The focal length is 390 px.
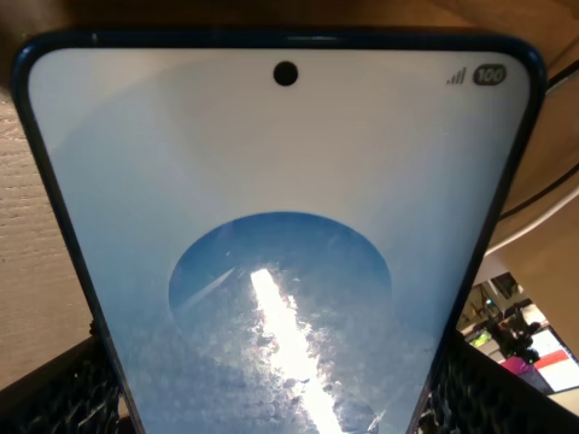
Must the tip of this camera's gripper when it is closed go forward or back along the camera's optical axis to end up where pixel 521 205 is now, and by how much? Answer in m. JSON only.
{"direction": "forward", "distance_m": 0.268}

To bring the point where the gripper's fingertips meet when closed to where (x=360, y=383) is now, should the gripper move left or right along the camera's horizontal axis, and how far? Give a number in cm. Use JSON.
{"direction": "right", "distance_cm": 1.9}

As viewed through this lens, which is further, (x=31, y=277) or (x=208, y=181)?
(x=31, y=277)

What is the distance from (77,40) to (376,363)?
8.3 centimetres

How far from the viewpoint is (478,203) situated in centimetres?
6.8

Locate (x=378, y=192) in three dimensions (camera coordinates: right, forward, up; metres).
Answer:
(0.015, 0.067, 0.004)

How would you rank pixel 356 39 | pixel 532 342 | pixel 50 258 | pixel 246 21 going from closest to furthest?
pixel 356 39
pixel 246 21
pixel 50 258
pixel 532 342

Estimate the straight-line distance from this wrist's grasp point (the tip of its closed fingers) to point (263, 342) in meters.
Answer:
0.014

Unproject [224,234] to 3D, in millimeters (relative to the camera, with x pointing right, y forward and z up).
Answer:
(-12, 70, -3)

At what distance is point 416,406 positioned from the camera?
0.308 ft

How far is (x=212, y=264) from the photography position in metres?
0.073

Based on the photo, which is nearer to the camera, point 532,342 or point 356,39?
point 356,39

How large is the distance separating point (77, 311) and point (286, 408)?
0.111 m

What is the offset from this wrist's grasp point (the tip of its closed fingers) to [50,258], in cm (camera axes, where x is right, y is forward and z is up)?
(-7.5, 3.0, 2.0)

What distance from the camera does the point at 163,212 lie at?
0.220ft

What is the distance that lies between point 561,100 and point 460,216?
0.629 ft

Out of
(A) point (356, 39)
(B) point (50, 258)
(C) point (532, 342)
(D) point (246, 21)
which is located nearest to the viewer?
(A) point (356, 39)

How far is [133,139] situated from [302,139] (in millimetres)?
26

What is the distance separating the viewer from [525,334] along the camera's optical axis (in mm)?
2062

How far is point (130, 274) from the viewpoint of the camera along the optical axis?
7.3 cm

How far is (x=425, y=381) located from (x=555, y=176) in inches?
12.84

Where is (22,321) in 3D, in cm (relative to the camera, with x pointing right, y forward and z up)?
(-10.4, 14.8, -4.0)

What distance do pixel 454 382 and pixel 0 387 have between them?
0.211 meters

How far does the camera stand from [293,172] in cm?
6.5

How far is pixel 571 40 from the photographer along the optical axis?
0.530ft

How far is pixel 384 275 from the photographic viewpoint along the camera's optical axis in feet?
0.251

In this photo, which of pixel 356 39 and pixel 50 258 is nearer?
pixel 356 39
